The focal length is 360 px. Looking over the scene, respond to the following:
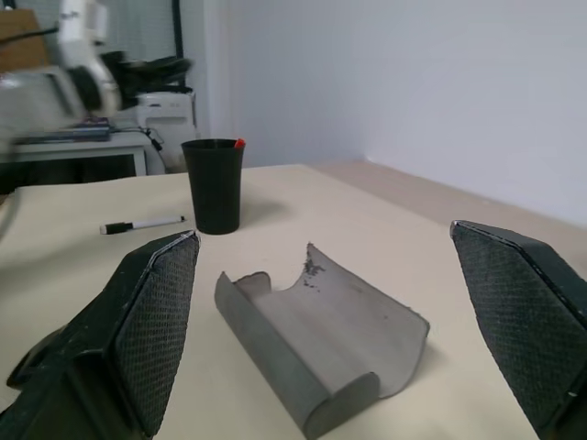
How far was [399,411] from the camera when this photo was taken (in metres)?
0.23

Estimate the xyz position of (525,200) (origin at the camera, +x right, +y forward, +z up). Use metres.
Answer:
(0.392, 0.604, 0.032)

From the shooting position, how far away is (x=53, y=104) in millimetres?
345

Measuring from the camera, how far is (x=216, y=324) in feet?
1.02

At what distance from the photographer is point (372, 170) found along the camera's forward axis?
842mm

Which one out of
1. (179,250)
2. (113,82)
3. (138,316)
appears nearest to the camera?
(138,316)

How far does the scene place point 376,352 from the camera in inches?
10.86

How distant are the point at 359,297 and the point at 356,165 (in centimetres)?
61.8

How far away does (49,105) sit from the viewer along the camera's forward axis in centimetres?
34.3

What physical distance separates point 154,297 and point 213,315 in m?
0.27

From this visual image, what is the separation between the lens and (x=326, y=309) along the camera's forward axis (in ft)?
1.07

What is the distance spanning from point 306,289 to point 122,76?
31.0cm

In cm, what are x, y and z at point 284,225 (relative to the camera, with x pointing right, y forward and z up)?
(-0.9, 51.9, -0.8)

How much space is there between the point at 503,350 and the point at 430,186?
697 mm

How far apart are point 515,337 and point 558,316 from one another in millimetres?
13

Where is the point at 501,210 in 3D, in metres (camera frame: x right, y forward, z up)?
(0.348, 0.598, 0.015)

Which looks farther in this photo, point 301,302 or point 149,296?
point 301,302

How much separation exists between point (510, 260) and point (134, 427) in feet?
0.26

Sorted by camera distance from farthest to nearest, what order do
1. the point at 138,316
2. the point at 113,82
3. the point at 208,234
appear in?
1. the point at 208,234
2. the point at 113,82
3. the point at 138,316

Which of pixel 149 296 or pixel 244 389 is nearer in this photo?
pixel 149 296

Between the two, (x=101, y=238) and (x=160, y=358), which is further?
(x=101, y=238)

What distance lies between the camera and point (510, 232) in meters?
0.08

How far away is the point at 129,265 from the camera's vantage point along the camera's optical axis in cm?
7.1
